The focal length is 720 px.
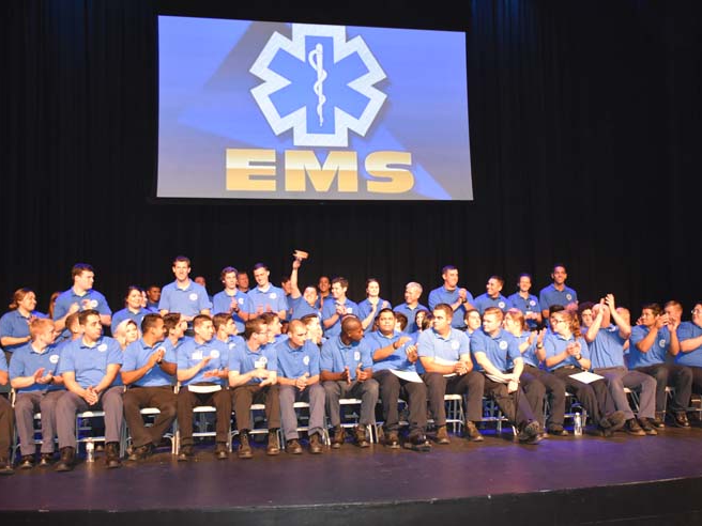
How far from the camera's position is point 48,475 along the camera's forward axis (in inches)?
187

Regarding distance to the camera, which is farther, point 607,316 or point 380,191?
point 380,191

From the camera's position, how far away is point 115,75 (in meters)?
8.21

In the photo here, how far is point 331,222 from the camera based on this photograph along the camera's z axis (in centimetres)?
878

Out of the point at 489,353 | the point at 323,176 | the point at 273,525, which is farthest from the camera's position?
the point at 323,176

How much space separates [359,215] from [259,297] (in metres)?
2.02

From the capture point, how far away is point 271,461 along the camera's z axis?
16.6 ft

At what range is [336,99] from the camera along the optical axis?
8349 millimetres

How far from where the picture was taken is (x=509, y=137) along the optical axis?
9.24 metres

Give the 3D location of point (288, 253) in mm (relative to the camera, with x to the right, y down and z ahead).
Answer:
(-742, -108, 8612)

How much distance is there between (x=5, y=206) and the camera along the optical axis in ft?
26.0

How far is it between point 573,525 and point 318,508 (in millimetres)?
1443

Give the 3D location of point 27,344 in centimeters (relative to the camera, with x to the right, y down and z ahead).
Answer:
(-243, 61, 549)

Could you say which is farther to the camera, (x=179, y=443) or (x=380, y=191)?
(x=380, y=191)

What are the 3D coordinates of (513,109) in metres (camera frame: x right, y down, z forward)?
(2.09, -1.98, 9.27)

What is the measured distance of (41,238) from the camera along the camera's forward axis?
26.2 feet

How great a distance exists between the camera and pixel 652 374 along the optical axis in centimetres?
617

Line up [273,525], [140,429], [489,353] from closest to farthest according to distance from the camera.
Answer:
[273,525]
[140,429]
[489,353]

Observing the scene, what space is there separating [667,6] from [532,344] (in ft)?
17.2

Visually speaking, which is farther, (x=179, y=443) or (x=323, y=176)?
(x=323, y=176)

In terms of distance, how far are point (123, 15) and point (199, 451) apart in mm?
5273

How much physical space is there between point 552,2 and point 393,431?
6464mm

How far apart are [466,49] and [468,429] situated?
5165mm
